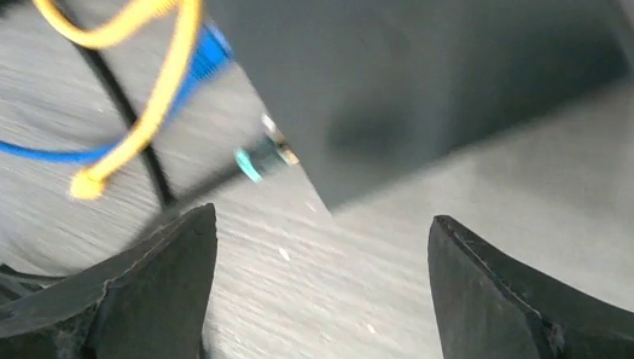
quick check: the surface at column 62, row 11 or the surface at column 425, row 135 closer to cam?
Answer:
Comparing the surface at column 62, row 11 with the surface at column 425, row 135, the nearer to the camera is the surface at column 425, row 135.
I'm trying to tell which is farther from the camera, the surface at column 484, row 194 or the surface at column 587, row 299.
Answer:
As for the surface at column 484, row 194 and the surface at column 587, row 299, the farther away is the surface at column 484, row 194.
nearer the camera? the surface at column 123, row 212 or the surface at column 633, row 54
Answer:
Of the surface at column 633, row 54 and the surface at column 123, row 212, the one nearer the lens is the surface at column 633, row 54.
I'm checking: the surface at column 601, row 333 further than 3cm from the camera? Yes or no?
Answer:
yes
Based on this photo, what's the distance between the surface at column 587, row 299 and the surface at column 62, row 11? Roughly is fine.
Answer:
A string stretched from the surface at column 587, row 299 to the surface at column 62, row 11 would measure 26cm.
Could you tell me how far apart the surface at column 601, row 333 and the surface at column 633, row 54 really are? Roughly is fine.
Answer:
Straight-line distance, the surface at column 601, row 333 to the surface at column 633, row 54: 8cm.
